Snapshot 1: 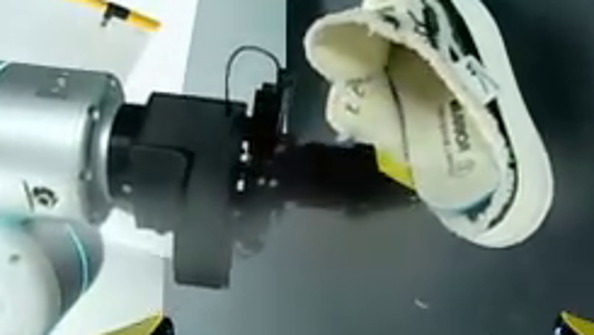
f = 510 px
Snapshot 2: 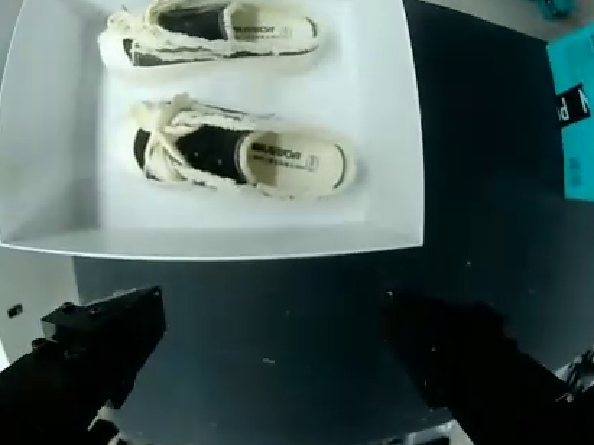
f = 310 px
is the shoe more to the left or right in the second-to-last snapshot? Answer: Right.
